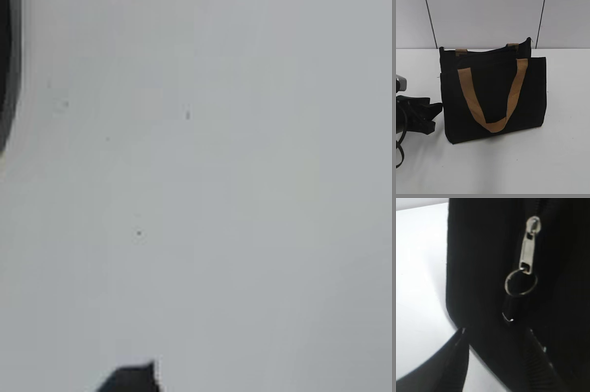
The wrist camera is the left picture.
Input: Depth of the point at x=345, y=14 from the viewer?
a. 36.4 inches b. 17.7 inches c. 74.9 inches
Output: b. 17.7 inches
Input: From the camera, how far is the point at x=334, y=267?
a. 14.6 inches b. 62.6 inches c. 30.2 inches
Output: a. 14.6 inches
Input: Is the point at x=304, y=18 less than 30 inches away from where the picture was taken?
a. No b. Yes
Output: b. Yes
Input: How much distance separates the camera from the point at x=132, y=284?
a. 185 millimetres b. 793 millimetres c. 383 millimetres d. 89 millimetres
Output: c. 383 millimetres
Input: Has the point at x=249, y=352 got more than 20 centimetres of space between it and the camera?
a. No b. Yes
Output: b. Yes
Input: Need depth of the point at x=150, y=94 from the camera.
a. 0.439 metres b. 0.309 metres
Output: a. 0.439 metres
